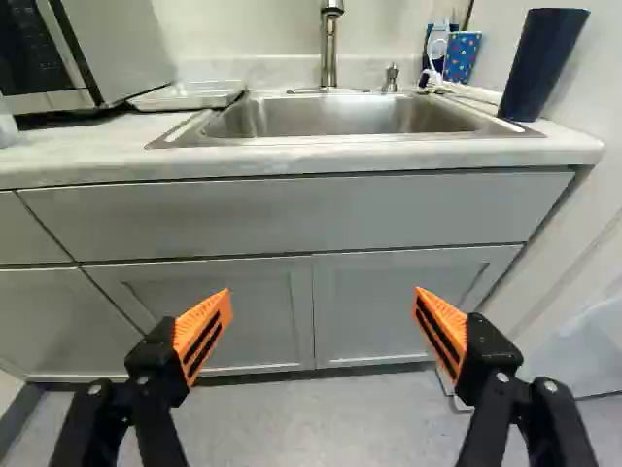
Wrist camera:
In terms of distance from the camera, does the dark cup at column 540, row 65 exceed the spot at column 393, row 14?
no
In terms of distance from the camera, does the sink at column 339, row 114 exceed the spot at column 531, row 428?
yes
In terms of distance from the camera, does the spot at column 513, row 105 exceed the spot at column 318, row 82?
no
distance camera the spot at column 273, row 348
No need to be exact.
71 centimeters
